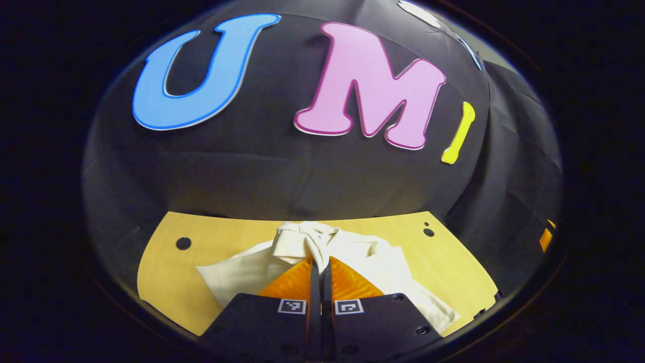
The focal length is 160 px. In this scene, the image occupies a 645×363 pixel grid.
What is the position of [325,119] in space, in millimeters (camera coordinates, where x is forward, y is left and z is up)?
(295, -6, 147)

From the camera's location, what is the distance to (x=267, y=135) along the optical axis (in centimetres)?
29.8

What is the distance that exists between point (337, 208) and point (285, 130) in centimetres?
30.8

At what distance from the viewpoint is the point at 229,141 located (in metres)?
0.286

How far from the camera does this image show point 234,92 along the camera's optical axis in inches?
8.41

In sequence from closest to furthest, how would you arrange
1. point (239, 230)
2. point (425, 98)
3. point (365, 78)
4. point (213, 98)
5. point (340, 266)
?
point (340, 266) → point (213, 98) → point (365, 78) → point (425, 98) → point (239, 230)

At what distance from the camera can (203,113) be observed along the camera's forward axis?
0.218 m

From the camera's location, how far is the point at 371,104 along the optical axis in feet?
0.931

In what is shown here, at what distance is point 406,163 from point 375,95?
0.785 ft

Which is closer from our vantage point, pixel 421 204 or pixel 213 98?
pixel 213 98

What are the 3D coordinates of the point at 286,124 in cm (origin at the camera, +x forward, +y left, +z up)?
(28.9, 7.0, 13.6)

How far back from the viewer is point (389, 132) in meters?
0.336

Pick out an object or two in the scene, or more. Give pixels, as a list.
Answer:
- cream garment (373, 257)
- wooden table (172, 273)

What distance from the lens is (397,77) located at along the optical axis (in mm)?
243

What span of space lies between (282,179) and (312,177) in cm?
7.2

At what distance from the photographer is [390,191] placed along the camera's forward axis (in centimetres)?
48.6

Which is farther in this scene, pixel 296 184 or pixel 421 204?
pixel 421 204

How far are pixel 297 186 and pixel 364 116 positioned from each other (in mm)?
252
